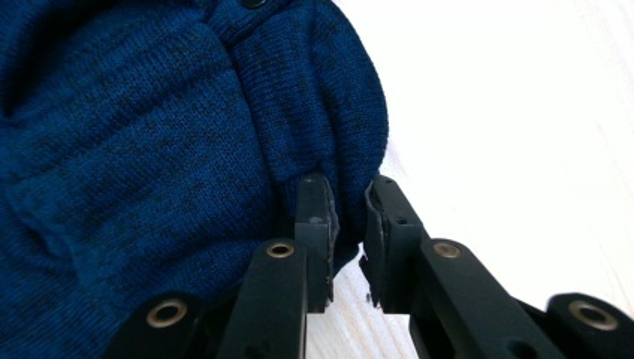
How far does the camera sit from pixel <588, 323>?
5.3 cm

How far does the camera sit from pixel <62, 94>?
9.3 cm

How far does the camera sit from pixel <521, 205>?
17.6 cm

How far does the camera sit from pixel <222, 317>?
6.3 cm

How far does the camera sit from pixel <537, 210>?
17.7 cm

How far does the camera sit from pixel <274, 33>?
9.6 cm

